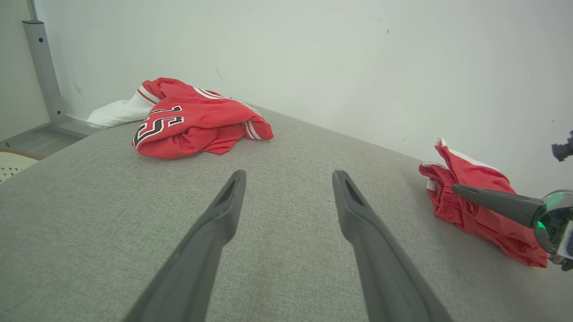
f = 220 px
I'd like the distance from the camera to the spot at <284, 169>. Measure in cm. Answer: 30.1
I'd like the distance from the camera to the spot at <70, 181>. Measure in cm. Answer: 22.1
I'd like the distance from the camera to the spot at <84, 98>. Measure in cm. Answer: 69.3
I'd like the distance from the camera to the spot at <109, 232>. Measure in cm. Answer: 19.0
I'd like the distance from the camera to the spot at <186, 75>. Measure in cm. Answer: 62.2
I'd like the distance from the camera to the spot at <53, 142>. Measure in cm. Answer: 72.3
